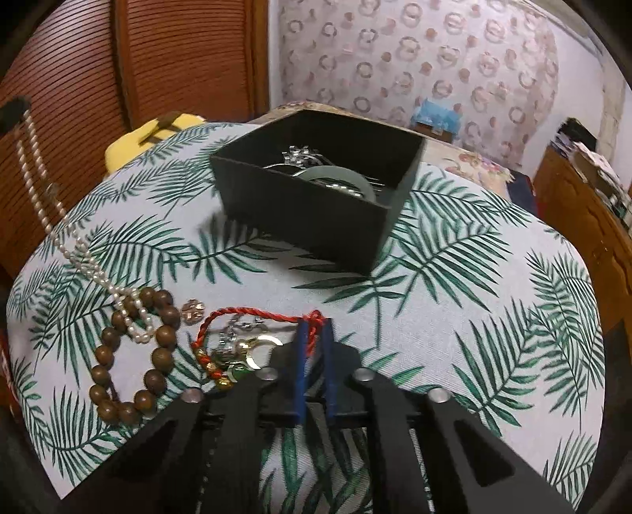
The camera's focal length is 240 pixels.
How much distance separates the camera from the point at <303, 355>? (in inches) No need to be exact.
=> It's 4 inches away.
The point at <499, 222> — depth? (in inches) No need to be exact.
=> 8 inches, roughly.
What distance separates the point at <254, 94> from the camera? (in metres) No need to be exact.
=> 1.07 metres, roughly.
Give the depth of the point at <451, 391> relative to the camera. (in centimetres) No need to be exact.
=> Looks like 11 centimetres.
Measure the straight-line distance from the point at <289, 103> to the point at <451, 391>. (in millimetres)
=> roughly 1521 millimetres
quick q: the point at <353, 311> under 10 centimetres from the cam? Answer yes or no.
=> no
